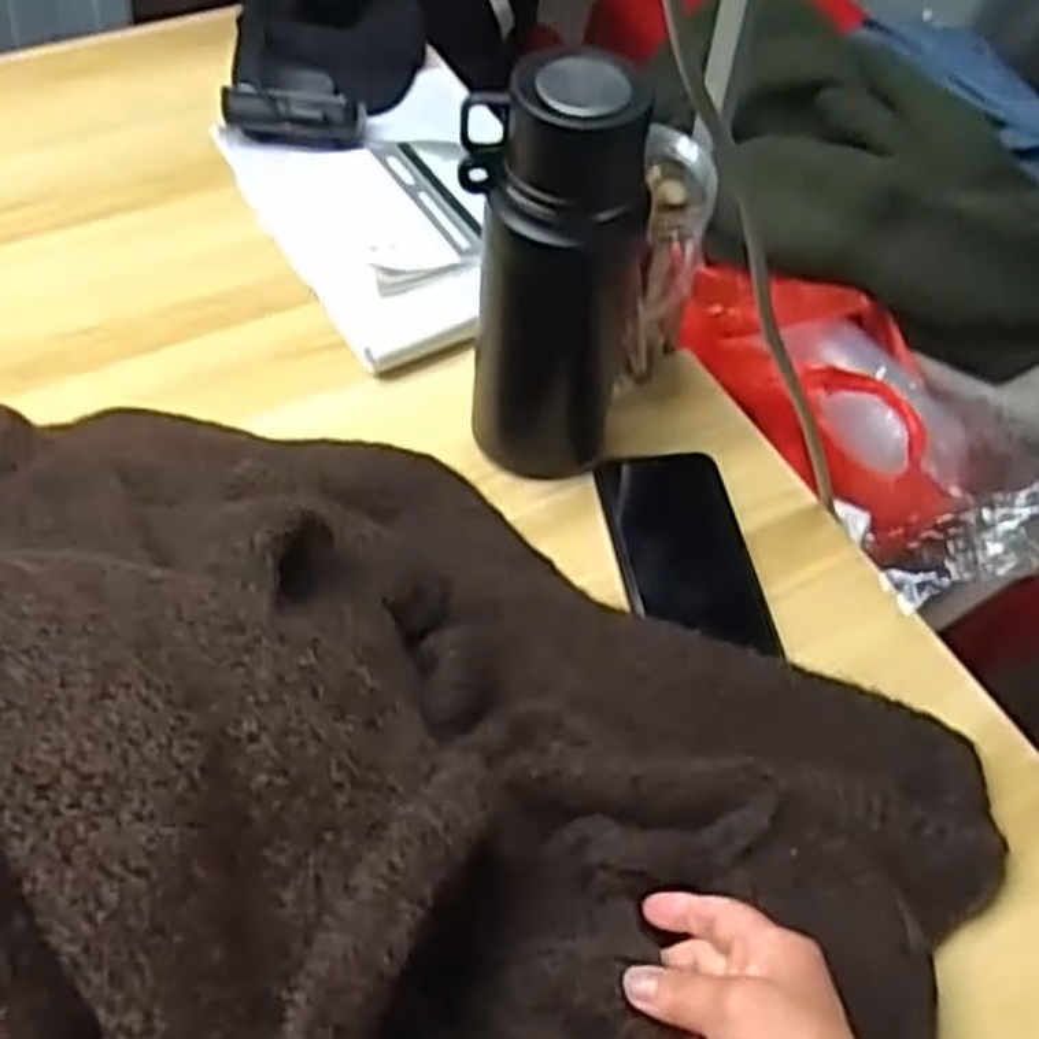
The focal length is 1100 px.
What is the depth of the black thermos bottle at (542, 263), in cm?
59.4
